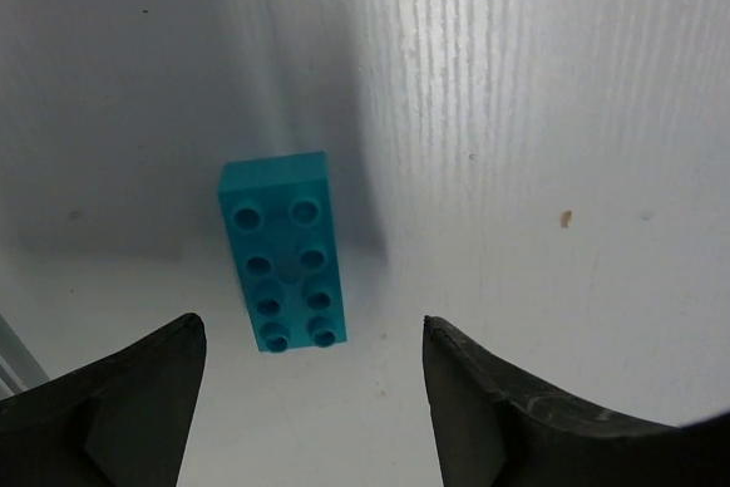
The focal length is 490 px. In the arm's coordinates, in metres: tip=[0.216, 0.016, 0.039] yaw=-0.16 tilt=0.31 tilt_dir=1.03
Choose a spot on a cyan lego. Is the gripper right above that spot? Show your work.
Cyan lego: at (276, 197)
Spot straight below the gripper: (309, 307)
Gap right in the picture ≈ -0.008 m
Gap up in the picture ≈ 0.037 m
Picture right, in the arm's axes = (cos(yaw), sin(yaw)) = (cos(-0.16), sin(-0.16)) = (0.987, -0.159)
Picture up, in the arm's axes = (-sin(yaw), cos(yaw)) = (0.159, 0.987)
Move = gap right × picture right + gap up × picture up = -0.008 × (0.987, -0.159) + 0.037 × (0.159, 0.987) = (-0.002, 0.038) m
Goal = tip + move = (0.216, 0.016) + (-0.002, 0.038) = (0.214, 0.054) m
Distance to move = √((-0.002)² + 0.038²) = 0.038 m
Lined up (within 0.02 m)? 0.038 ≥ 0.02, so no
